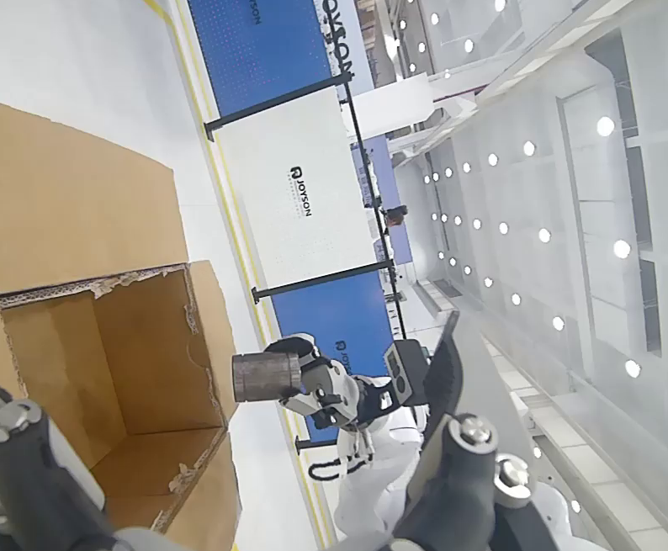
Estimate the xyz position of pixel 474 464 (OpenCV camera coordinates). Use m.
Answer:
(0.026, 0.035, 0.078)

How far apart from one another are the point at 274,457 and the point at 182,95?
274.6 centimetres

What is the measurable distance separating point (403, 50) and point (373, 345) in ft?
19.688

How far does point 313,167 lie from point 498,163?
16.450 feet

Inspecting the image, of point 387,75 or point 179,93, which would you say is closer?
point 179,93

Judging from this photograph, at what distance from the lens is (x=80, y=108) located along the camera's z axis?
1522 millimetres

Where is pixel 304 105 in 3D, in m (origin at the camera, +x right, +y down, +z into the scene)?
(-0.211, -1.230, 2.995)

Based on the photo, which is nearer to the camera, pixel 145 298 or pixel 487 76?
pixel 145 298

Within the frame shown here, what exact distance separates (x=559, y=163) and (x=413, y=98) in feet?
7.009

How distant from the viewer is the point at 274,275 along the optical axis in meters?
3.276

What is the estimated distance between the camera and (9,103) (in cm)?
113.8

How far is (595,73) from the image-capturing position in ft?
16.937

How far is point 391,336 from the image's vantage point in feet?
10.898

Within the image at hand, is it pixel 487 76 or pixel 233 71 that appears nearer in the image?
pixel 233 71

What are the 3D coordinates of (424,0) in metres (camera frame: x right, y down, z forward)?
(1.457, -4.463, 7.021)

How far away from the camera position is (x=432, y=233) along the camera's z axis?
7678mm

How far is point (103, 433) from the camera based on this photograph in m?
0.465

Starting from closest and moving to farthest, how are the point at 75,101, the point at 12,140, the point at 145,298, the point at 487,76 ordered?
the point at 12,140
the point at 145,298
the point at 75,101
the point at 487,76

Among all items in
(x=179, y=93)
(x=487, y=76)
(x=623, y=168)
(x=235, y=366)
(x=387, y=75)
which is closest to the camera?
(x=235, y=366)

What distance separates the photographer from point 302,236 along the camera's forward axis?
3.190m

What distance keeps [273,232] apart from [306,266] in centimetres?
37.7

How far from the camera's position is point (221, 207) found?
3046mm

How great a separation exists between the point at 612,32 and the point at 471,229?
3.350 meters
